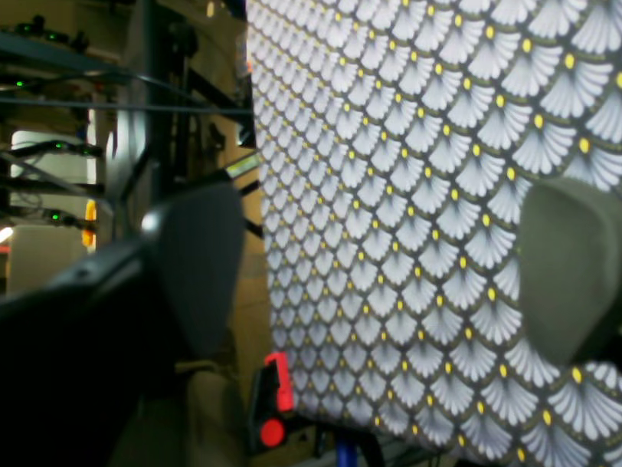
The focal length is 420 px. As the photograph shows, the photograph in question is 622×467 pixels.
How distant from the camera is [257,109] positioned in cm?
51.5

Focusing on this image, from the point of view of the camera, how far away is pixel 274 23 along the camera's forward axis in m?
0.486

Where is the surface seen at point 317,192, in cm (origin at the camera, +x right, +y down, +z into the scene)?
(0.7, -3.6, 38.0)

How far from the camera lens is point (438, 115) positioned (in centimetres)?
24.5

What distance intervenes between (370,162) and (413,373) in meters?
0.152

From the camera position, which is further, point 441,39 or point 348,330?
point 348,330

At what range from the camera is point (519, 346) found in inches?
7.41

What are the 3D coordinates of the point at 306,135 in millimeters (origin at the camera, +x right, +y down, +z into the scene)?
(-2, -92, 400)

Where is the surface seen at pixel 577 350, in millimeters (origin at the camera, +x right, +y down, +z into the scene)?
(46, 20, 65)

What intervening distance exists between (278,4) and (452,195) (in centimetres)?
35.8

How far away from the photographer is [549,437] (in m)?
0.174

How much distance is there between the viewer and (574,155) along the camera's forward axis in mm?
166

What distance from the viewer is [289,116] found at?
0.439m

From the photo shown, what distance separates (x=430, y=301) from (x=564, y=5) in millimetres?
168

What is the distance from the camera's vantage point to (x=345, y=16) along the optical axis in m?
0.348

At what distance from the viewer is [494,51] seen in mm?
209

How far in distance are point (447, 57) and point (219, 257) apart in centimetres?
20.7

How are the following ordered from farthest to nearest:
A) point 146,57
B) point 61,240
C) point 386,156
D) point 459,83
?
point 61,240, point 146,57, point 386,156, point 459,83

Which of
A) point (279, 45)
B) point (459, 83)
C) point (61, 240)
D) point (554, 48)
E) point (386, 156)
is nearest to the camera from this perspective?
point (554, 48)

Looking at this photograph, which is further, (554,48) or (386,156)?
(386,156)

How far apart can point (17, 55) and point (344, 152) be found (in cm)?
62.3

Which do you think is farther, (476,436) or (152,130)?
(152,130)

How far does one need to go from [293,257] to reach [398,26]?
0.227 m
